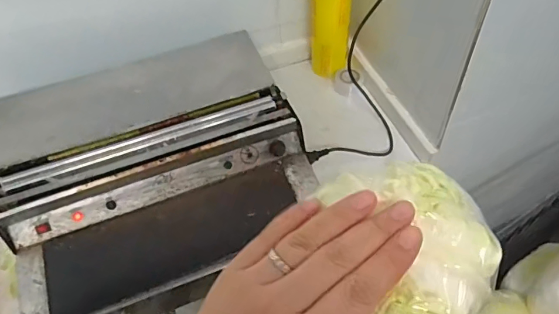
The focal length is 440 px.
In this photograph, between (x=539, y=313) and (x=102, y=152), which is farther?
(x=539, y=313)

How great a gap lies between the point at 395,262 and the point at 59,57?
3.097ft

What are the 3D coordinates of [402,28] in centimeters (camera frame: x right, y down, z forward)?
(26.6, -27.6, 93.6)

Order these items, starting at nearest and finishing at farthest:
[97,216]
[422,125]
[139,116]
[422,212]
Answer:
[422,212]
[97,216]
[139,116]
[422,125]

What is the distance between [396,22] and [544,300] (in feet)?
2.142

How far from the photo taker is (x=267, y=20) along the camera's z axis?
99.3 centimetres

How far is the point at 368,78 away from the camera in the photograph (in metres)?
0.963

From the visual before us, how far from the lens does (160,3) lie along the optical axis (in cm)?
95.6

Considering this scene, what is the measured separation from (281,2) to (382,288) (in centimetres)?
83.8

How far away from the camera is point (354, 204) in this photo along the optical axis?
0.250 m

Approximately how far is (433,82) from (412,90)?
0.150 ft

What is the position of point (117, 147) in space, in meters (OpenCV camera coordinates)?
(-0.265, -0.016, 0.734)

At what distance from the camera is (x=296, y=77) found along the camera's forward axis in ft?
3.419

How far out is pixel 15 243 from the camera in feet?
2.262

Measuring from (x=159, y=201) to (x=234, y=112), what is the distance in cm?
19.3

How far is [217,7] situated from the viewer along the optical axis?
3.219ft

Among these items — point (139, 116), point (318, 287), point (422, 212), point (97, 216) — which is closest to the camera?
point (318, 287)

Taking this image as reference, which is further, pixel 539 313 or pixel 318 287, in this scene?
pixel 539 313

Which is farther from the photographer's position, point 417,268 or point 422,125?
point 422,125

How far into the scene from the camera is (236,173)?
0.760 metres

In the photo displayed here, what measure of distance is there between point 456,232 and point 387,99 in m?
0.718

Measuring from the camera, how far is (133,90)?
32.44 inches

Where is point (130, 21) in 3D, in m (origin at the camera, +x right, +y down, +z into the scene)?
(-0.323, -0.296, 0.962)
